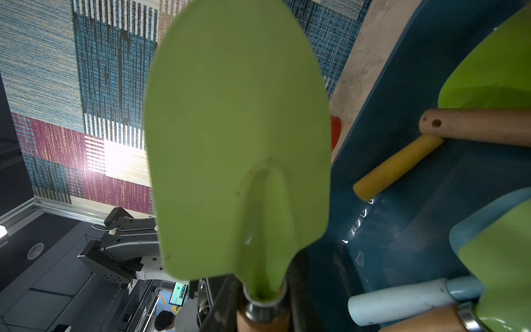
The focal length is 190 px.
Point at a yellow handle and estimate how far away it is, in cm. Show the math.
Location: (373, 183)
Endpoints: (391, 156), (404, 173)
Apparent size = sqrt((404 - 391)^2 + (173 - 156)^2) = 21 px
True size ≈ 2.3 cm
Distance = focal length * true size / apparent size = 190 * 2.3 / 21 = 20.8 cm
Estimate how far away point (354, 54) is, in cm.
43.8
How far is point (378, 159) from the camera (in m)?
0.245
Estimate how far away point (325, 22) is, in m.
0.504
